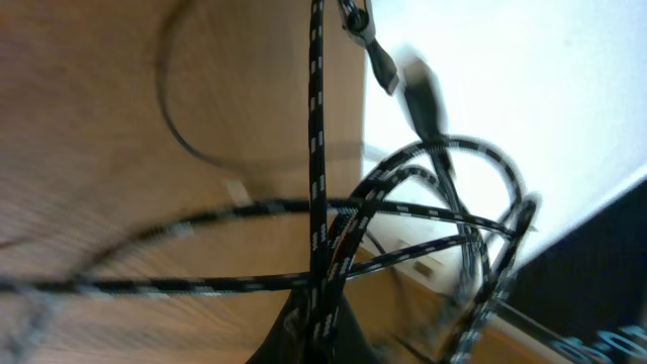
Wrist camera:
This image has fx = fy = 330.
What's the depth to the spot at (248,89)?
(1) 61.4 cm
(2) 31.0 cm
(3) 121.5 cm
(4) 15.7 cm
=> 2
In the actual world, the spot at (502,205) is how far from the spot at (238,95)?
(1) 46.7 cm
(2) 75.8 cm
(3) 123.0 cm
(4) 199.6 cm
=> 1
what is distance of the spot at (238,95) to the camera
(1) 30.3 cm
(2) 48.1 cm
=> 1
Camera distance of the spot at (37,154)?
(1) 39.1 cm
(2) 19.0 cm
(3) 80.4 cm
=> 2
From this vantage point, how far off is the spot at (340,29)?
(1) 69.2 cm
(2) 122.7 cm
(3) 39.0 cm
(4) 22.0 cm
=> 3
